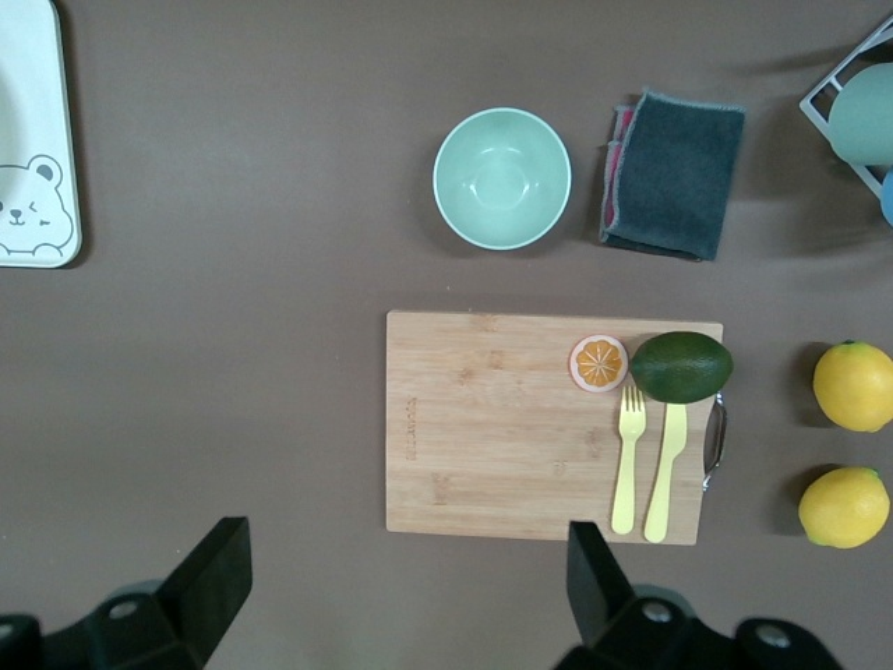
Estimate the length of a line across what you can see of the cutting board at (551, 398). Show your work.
Real size ≈ 24.0 cm
Endpoints: (546, 537), (555, 317)
Size in the image = √((555 - 546)² + (537 - 317)²) = 220 px
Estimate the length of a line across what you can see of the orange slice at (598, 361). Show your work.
Real size ≈ 5.6 cm
Endpoints: (598, 335), (598, 391)
Size in the image = 391 - 335 = 56 px
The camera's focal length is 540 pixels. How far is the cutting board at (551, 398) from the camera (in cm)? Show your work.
Distance from the camera = focal length × real size / size in the image = 540 × 24.0 / 220 = 58.9 cm
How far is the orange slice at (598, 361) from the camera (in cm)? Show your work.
Distance from the camera = focal length × real size / size in the image = 540 × 5.6 / 56 = 54.0 cm
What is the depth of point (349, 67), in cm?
51.5
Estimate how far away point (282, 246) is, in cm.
54.8
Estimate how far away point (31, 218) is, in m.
0.552
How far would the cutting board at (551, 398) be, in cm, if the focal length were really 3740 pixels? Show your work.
Distance from the camera = focal length × real size / size in the image = 3740 × 24.0 / 220 = 408.0 cm
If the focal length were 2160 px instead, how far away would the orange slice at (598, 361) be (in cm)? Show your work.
Distance from the camera = focal length × real size / size in the image = 2160 × 5.6 / 56 = 216.0 cm
